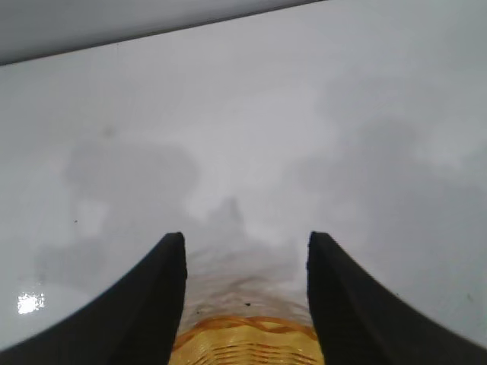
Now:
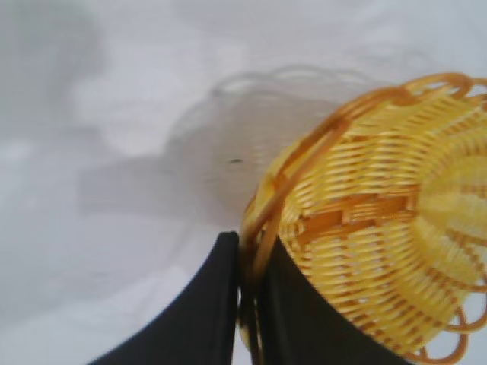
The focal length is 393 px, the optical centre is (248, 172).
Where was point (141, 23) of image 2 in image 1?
[207, 208]
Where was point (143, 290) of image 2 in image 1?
out of view
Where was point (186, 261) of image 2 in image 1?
out of view
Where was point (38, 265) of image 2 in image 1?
out of view
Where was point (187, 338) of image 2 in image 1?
on the gripper
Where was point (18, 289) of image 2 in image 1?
out of view
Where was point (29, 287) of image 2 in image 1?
out of view
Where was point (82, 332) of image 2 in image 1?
out of view
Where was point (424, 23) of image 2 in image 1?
[443, 178]
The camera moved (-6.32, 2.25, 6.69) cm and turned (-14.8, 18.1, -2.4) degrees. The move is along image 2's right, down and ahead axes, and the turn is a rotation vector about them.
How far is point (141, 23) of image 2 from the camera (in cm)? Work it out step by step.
Same point in image 1: (207, 208)
Lens distortion: small
Without the rotation = (207, 208) rotated by (14.8, -18.1, 2.4) degrees = (71, 99)
Parallax in y = 99 - 23 = 76 px
Pixels from centre = 99 - 172 = -73 px
Depth = (focal length * move down - pixels from centre * move ahead) / parallax = (393 * 2.25 - (-73) * 6.69) / 76 = (884.25 - (-488.37)) / 76 = 1372.62 / 76 = 18.1 cm
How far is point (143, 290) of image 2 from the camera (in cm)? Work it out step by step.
Same point in image 1: out of view, so can't triangulate
Estimated depth: about 20.4 cm
